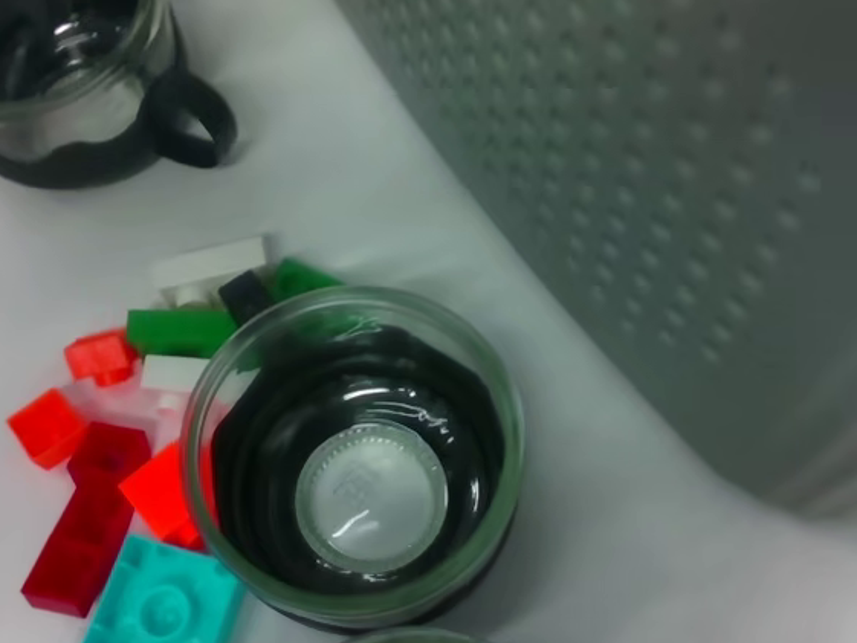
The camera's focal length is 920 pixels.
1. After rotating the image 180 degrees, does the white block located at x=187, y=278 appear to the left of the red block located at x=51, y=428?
yes
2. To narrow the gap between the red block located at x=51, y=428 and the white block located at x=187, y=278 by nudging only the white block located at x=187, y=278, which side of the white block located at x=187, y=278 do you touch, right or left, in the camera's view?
right
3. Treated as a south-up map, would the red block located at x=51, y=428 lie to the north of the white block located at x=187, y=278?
yes
